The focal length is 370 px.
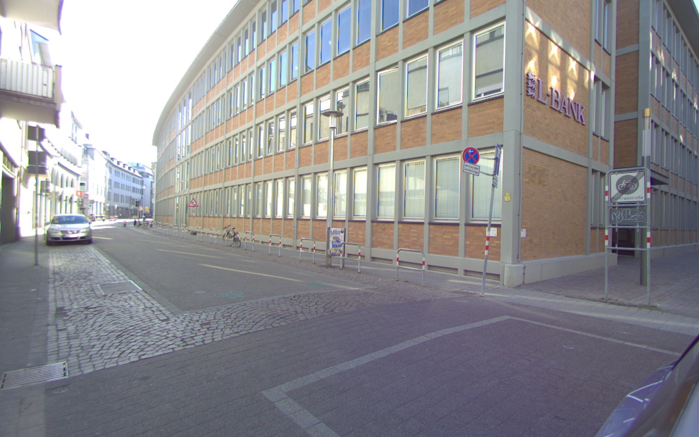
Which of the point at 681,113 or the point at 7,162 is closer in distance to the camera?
the point at 7,162

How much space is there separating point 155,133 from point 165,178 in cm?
1393

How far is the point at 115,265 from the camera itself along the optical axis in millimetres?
10375

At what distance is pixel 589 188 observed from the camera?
41.1 feet

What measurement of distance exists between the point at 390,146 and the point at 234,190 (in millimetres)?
14633

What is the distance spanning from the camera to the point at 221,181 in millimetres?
25575

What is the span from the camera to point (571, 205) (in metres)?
11.5

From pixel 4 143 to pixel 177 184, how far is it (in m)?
26.0

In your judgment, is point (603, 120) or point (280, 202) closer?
point (603, 120)

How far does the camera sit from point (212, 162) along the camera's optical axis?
90.7ft

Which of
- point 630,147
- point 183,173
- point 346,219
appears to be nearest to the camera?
point 346,219

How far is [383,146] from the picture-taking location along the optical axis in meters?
12.7

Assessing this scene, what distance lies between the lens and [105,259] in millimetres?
11645

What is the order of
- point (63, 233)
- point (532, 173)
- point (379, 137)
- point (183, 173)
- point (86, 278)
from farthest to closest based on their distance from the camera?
point (183, 173)
point (63, 233)
point (379, 137)
point (532, 173)
point (86, 278)

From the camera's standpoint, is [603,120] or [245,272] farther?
[603,120]

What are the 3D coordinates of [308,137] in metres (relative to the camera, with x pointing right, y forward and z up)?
(-1.89, 16.74, 3.57)

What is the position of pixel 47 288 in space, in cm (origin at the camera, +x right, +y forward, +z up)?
(-607, 729, -136)

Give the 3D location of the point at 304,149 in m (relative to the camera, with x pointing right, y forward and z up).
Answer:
(-2.08, 16.66, 3.05)

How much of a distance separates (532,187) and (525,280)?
245cm

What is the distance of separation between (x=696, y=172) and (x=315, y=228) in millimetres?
27090

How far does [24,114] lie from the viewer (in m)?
11.1

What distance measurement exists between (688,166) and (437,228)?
23300 millimetres

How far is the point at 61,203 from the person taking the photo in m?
51.2
